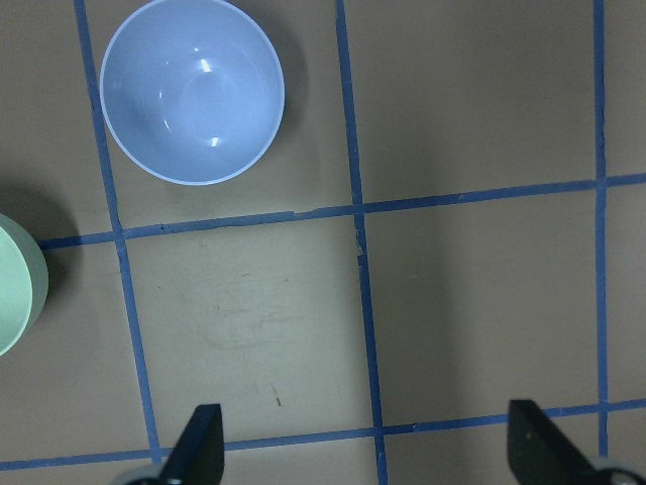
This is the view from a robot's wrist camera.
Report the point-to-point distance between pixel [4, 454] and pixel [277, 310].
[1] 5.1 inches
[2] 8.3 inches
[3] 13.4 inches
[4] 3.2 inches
[3] 13.4 inches
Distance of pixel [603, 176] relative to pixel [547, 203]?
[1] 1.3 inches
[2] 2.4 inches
[2] 2.4 inches
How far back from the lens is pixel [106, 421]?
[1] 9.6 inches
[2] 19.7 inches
[2] 19.7 inches
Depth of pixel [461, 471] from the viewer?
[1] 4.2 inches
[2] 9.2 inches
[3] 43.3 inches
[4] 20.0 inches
[4] 20.0 inches
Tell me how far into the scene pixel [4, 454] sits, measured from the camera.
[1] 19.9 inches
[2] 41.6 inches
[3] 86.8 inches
[1] 19.9 inches
